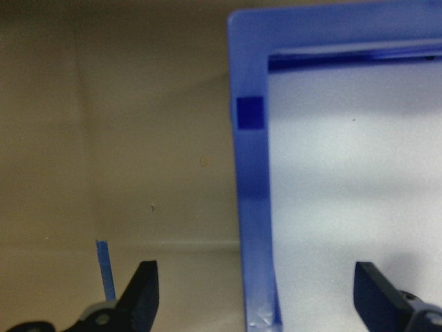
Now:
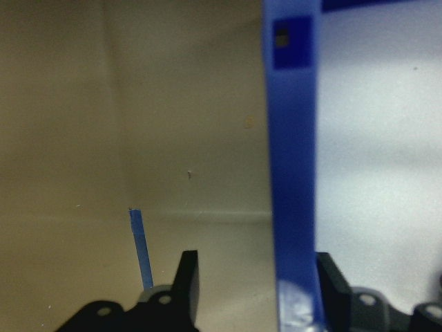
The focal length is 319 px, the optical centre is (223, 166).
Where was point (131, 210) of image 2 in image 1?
[98, 242]
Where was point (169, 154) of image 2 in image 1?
[135, 190]
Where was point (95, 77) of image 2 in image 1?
[68, 121]
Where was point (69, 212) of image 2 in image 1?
[38, 245]
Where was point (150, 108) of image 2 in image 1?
[118, 149]
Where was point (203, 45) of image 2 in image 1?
[165, 97]
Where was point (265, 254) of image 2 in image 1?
[222, 280]
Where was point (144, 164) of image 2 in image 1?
[111, 198]
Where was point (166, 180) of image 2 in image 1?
[131, 213]
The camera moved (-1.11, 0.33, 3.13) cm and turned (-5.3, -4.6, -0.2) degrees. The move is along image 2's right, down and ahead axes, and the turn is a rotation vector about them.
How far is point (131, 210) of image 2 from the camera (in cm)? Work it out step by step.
Match in image 1: (98, 242)
Lens distortion: small
Corrected for the turn = (98, 242) rotated by (5.3, 4.6, 0.2) degrees = (128, 209)
Disparity in x = 128 − 131 = -3 px, too small to triangulate
Depth by eye ≈ 25.2 cm
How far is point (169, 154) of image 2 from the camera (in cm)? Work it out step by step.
Match in image 1: (135, 190)
Lens distortion: small
Corrected for the turn = (135, 190) rotated by (5.3, 4.6, 0.2) degrees = (162, 160)
Disparity in x = 162 − 169 = -7 px, too small to triangulate
Depth by eye ≈ 23.0 cm
